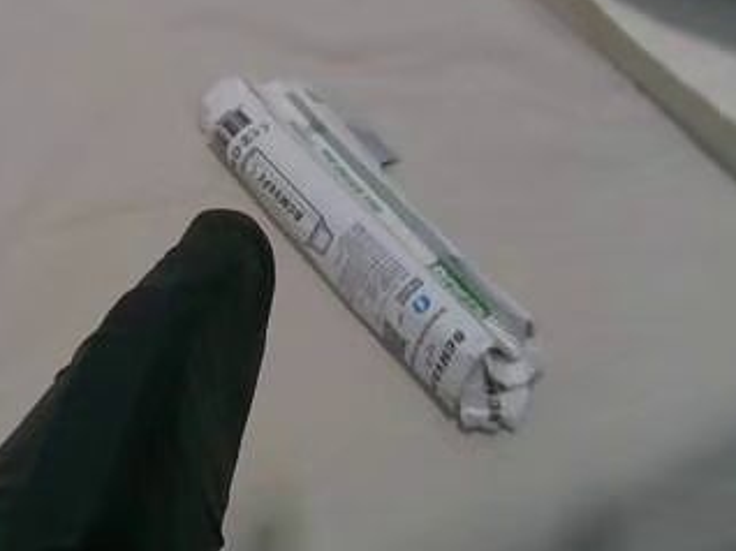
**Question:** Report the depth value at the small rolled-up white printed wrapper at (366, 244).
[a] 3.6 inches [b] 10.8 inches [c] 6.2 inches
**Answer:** [b] 10.8 inches

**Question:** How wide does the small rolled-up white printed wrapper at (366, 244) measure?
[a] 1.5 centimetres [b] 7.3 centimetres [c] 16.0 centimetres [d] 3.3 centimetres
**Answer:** [d] 3.3 centimetres

